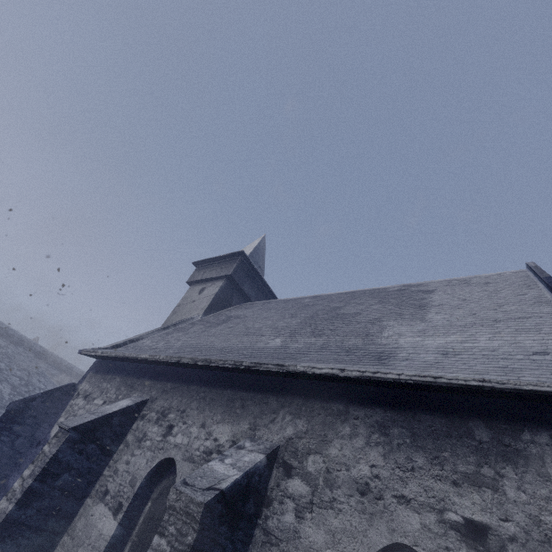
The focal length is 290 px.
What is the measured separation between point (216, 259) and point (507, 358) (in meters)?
15.2

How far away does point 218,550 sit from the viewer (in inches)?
138

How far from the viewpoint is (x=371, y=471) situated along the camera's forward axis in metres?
3.77

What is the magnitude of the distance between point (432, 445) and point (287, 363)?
2490 mm

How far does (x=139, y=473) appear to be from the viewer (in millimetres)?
5763

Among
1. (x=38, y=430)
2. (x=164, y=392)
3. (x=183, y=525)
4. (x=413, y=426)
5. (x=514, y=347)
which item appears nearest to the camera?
(x=183, y=525)

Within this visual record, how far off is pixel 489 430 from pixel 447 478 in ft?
2.51

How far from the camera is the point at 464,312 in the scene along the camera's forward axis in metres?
6.41

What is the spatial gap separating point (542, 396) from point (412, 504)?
1902 millimetres

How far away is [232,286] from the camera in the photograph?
1611cm

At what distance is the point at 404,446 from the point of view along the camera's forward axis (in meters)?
3.78

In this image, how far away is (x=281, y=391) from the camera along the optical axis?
17.7ft

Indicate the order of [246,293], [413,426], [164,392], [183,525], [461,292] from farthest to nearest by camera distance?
[246,293] > [461,292] > [164,392] > [413,426] > [183,525]

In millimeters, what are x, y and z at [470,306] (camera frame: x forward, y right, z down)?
(6729, 4548, 730)

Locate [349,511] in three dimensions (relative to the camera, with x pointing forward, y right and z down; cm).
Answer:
(359, 91, 295)

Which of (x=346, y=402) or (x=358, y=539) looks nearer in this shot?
(x=358, y=539)

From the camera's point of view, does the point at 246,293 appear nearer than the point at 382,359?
No

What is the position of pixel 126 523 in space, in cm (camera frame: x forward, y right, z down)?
(529, -277, 458)

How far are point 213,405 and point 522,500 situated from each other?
4.93 meters

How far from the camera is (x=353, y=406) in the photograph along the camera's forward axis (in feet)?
14.8

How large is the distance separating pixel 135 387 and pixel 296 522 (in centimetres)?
601

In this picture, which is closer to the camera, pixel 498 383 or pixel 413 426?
pixel 498 383

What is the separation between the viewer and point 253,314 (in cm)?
1203
